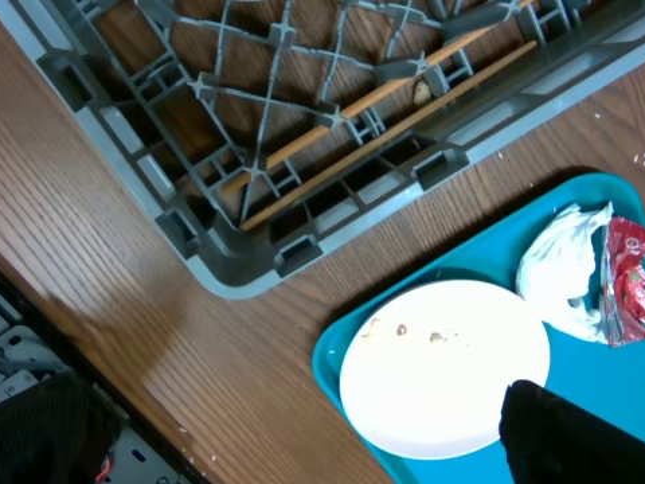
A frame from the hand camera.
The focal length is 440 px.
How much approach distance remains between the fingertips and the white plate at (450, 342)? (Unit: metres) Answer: 0.239
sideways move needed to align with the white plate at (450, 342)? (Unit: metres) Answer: right 0.138
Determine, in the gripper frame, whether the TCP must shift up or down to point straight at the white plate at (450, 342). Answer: down
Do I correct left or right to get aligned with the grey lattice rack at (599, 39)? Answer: right
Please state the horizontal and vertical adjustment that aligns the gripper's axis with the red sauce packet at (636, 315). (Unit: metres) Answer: right 0.299 and down 0.151
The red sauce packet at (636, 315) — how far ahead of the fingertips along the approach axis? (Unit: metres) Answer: 0.242
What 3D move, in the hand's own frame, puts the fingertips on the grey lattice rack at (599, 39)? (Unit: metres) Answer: right 0.188, up 0.068 and forward 0.223
